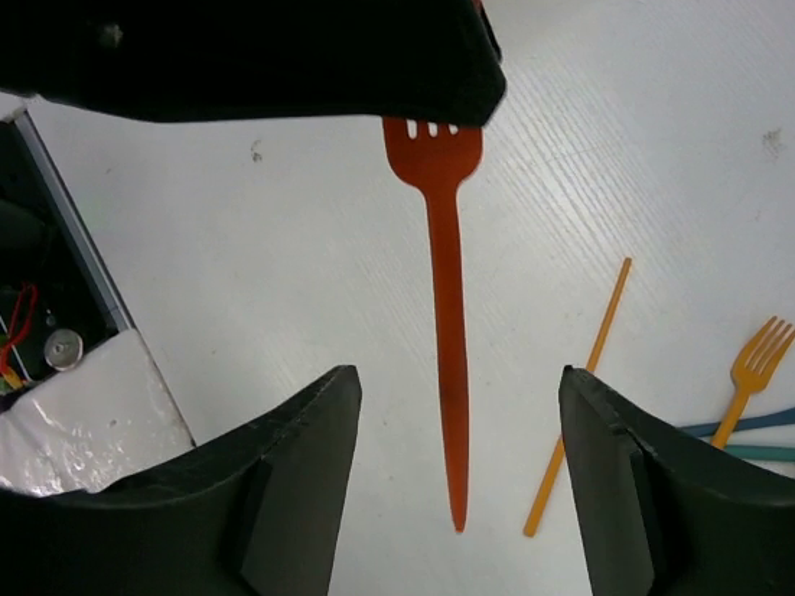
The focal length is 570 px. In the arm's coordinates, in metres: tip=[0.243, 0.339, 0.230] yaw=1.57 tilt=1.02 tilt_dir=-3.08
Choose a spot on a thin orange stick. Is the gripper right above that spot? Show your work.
Thin orange stick: at (543, 500)
Going straight down, the gripper lands at: (495, 386)
Error right in the picture ≈ 0.029 m
Error up in the picture ≈ -0.070 m
Picture right, in the arm's axes = (cos(yaw), sin(yaw)) = (cos(1.57), sin(1.57)) = (0.001, 1.000)
Picture up, in the arm's axes = (-sin(yaw), cos(yaw)) = (-1.000, 0.001)
Move = error right · picture right + error up · picture up = 0.029 · (0.001, 1.000) + (-0.070) · (-1.000, 0.001) = (0.070, 0.029) m
Target = tip + move = (0.243, 0.339) + (0.070, 0.029) = (0.313, 0.368) m
Length of the move = √(0.070² + 0.029²) = 0.076 m
Lined up (within 0.02 m)? 0.076 ≥ 0.02, so no
